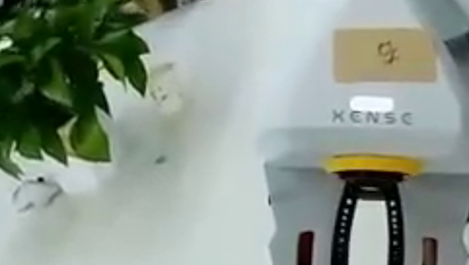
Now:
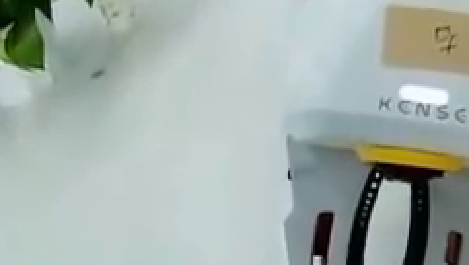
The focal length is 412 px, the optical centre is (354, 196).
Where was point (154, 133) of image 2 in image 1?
[231, 217]
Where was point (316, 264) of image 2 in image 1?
moved
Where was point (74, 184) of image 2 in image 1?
out of view
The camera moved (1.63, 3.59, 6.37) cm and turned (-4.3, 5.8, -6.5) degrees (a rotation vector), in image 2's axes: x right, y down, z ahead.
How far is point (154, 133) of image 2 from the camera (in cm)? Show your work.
Same point in image 1: (231, 217)
Lens distortion: too large to triangulate
Depth by eye ≈ 38.4 cm
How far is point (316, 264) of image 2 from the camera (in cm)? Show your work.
Same point in image 1: it moved, so can't triangulate
Depth by eye ≈ 15.9 cm
